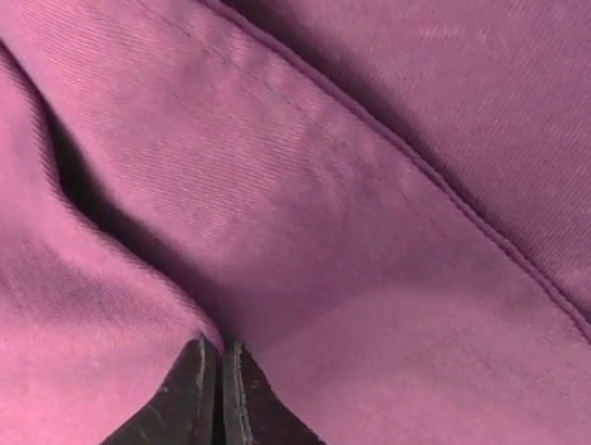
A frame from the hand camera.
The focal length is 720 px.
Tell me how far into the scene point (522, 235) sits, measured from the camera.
13.6 cm
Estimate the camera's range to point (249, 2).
12.7 cm
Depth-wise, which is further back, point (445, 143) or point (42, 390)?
point (42, 390)
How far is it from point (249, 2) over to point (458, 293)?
6.8 cm
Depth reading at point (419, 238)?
13.9 cm
